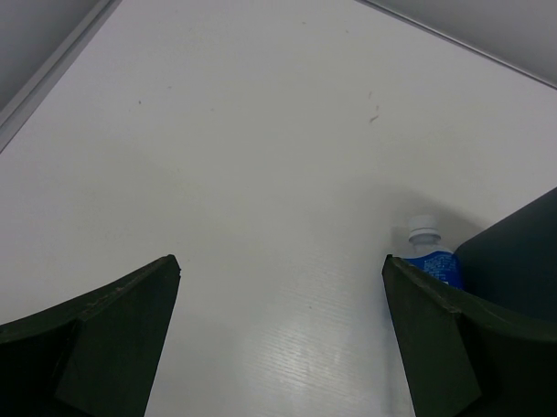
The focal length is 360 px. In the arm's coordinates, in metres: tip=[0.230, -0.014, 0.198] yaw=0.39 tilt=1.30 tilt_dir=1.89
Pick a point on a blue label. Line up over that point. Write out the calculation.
Blue label: at (442, 264)
Going straight down, the gripper lands at: (233, 328)
Error right in the picture ≈ 0.186 m
Error up in the picture ≈ 0.055 m
Picture right, in the arm's axes = (cos(yaw), sin(yaw)) = (cos(0.39), sin(0.39)) = (0.925, 0.380)
Picture up, in the arm's axes = (-sin(yaw), cos(yaw)) = (-0.380, 0.925)
Move = error right · picture right + error up · picture up = 0.186 · (0.925, 0.380) + 0.055 · (-0.380, 0.925) = (0.151, 0.122) m
Goal = tip + move = (0.230, -0.014) + (0.151, 0.122) = (0.381, 0.108) m
Distance to move = √(0.151² + 0.122²) = 0.194 m
Lined up before the move (within 0.02 m)? 0.194 ≥ 0.02, so no
